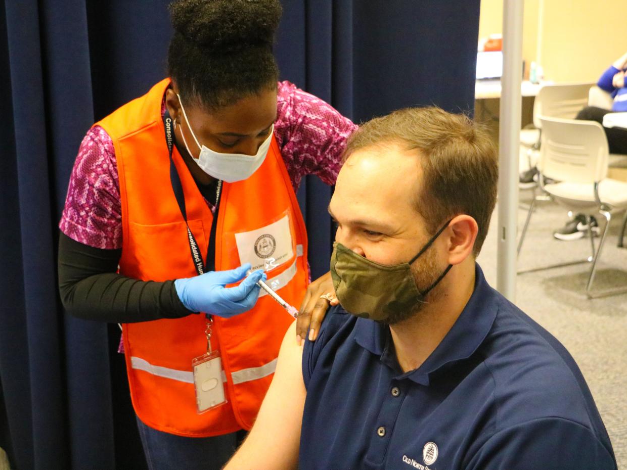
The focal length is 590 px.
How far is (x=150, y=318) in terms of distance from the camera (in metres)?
1.28

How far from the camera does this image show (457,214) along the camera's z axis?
1017 millimetres

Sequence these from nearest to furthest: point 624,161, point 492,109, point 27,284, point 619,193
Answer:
point 27,284 < point 619,193 < point 624,161 < point 492,109

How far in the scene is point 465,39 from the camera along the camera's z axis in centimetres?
204

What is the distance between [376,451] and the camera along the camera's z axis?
39.4 inches

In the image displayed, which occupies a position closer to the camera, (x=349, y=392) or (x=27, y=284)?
(x=349, y=392)

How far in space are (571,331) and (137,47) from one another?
2634 millimetres

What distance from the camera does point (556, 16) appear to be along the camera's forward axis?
6262 millimetres

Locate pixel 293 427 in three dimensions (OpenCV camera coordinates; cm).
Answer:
(-4, 39, 119)

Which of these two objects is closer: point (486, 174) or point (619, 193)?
point (486, 174)

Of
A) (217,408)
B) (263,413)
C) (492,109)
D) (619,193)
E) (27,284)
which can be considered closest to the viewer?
(263,413)

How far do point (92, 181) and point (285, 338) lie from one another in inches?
20.7

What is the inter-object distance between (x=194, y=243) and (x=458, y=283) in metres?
0.62

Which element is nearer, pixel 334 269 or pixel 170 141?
pixel 334 269

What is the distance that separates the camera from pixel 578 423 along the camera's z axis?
2.74 feet

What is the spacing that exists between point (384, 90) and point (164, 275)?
1.09m

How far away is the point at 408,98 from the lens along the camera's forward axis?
6.82 ft

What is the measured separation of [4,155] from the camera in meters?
1.71

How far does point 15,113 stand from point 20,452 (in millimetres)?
1092

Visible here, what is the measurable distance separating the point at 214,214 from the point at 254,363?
389 mm

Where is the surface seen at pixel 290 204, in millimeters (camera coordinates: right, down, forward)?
(-57, -75, 1479)

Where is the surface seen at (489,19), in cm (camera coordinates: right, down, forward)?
(203, -249, 685)

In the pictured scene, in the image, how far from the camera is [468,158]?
1.00 m
